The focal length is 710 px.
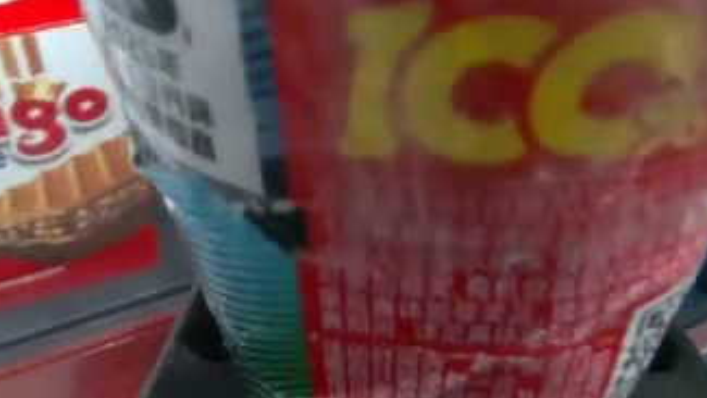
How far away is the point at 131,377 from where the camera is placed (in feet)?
1.010

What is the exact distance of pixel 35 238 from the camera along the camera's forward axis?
26.9 centimetres

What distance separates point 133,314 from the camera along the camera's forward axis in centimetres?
30.0

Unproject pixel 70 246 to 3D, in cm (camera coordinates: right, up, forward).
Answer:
(-11.1, -1.9, 28.1)

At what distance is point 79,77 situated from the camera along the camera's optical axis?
22.8 cm

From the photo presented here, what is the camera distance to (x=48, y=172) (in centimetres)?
24.9

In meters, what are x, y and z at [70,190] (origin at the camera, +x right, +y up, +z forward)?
(-0.103, 0.003, 0.260)

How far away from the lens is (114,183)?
0.877 ft

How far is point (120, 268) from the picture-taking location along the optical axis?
0.305m

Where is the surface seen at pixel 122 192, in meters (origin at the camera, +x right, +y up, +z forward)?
(-0.088, 0.003, 0.274)

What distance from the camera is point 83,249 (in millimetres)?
285

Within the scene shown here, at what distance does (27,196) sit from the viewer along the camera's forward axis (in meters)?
0.252
